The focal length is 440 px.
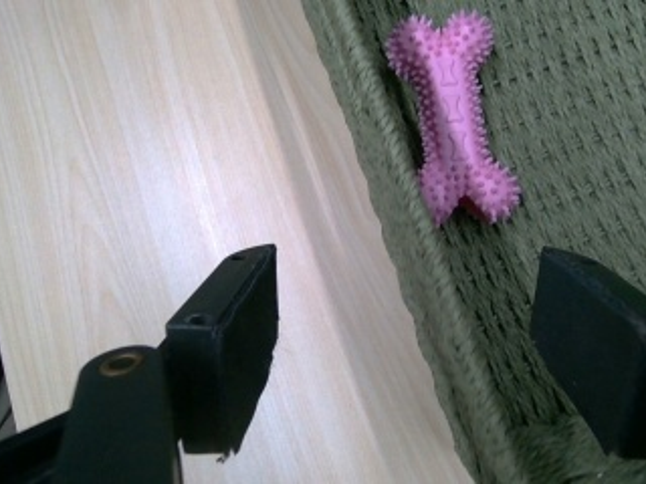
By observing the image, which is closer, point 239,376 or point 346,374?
point 239,376

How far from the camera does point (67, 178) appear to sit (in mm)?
287

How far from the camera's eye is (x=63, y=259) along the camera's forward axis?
0.911 ft

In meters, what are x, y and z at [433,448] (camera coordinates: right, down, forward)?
(0.058, 0.108, 0.224)

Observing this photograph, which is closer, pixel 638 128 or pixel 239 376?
pixel 239 376

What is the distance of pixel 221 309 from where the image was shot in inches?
2.89

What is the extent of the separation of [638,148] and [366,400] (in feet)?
0.68

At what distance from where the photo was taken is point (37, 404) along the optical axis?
26.5 cm

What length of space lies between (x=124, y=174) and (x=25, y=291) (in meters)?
0.09

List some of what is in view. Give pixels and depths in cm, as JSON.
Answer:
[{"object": "pink spiky rubber bone", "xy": [453, 115], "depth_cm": 21.9}]

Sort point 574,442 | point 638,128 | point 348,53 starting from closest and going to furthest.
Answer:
point 348,53 < point 574,442 < point 638,128

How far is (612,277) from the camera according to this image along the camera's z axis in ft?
0.25

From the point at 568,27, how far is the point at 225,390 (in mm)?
284

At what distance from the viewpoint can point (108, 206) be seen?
279mm

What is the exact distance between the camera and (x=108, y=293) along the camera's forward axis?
0.884 feet

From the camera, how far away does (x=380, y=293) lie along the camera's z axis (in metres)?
0.24

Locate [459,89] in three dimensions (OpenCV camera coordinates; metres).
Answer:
(0.071, -0.079, 0.222)

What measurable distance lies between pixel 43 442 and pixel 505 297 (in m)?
0.21
